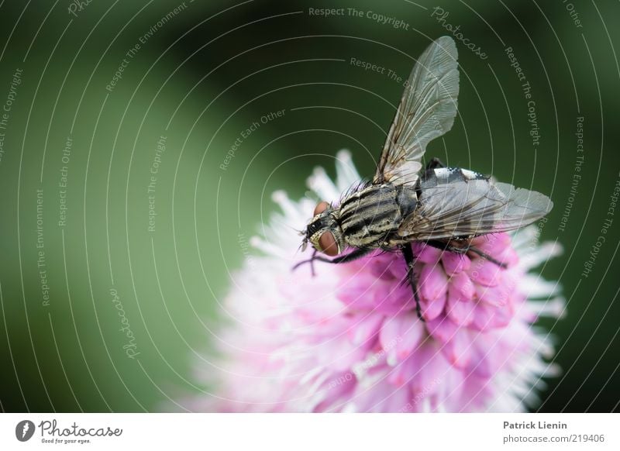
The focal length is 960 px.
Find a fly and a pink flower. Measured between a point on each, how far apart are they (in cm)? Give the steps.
Fly: at (418, 190), depth ≈ 4.2 cm
Pink flower: at (380, 325), depth ≈ 4.2 cm
Gap across the image ≈ 0.6 cm
Depth gap = 4.2 − 4.2 = 0.0 cm
Distance = √(gap across the image² + depth gap²) = √(0.6² + 0.0²) = 0.6 cm
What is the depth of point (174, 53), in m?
0.062
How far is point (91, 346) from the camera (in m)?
0.053
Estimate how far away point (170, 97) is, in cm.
6.1
